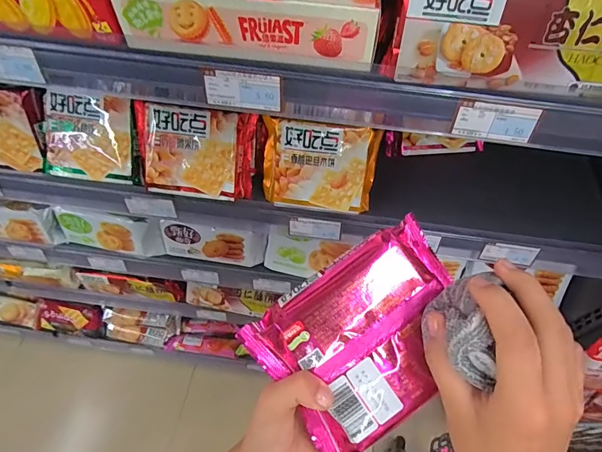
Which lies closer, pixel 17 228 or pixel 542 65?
pixel 542 65

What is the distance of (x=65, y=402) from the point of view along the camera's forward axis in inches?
50.07

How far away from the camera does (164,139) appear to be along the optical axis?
0.506 metres

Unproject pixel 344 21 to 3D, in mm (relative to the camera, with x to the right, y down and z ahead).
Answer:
(38, -175, 318)

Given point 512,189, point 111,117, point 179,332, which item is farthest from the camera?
point 179,332

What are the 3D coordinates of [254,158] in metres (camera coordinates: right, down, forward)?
(-0.066, -0.098, 0.547)

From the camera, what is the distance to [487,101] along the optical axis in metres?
0.340

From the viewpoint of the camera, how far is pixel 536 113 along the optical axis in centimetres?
33.6

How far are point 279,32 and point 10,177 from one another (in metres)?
0.476

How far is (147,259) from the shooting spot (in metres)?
0.744

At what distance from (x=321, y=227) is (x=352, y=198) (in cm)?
7.0

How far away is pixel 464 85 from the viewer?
1.099ft

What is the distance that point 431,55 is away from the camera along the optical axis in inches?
12.65

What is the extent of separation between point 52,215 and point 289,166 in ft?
1.611

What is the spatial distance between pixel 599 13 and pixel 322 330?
1.072ft

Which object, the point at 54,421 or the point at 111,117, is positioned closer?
the point at 111,117

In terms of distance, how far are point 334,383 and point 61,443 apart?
154.0 centimetres

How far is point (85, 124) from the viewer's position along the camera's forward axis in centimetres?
52.2

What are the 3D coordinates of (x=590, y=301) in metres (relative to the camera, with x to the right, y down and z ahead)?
(0.491, 0.128, 0.605)

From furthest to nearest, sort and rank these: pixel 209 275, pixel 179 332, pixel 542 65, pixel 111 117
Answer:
pixel 179 332, pixel 209 275, pixel 111 117, pixel 542 65

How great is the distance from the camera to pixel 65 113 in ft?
1.714

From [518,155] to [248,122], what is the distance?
49.1cm

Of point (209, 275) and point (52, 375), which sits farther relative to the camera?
point (52, 375)
